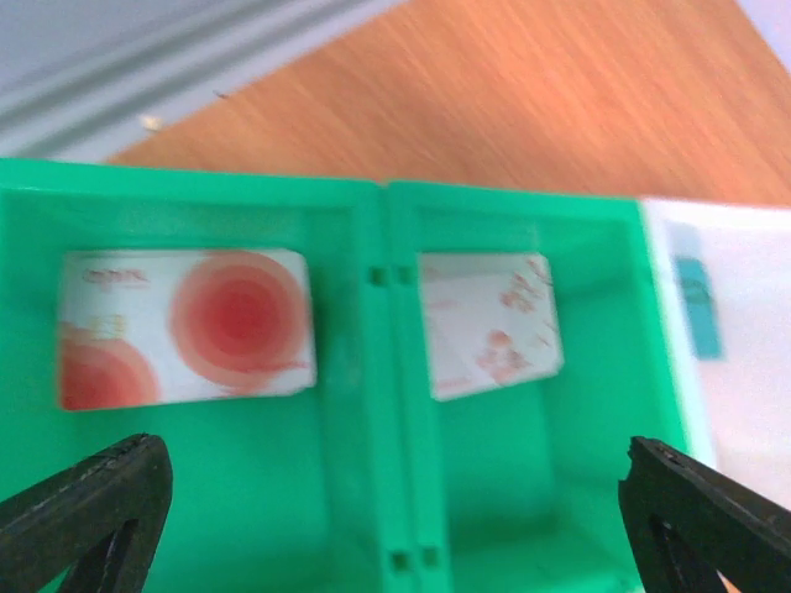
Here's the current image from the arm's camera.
Q1. What's the lateral misalignment of the green tray at (355, 484) relative to the jaws, in m? Number only. Use signs: + is right.
A1. -0.014

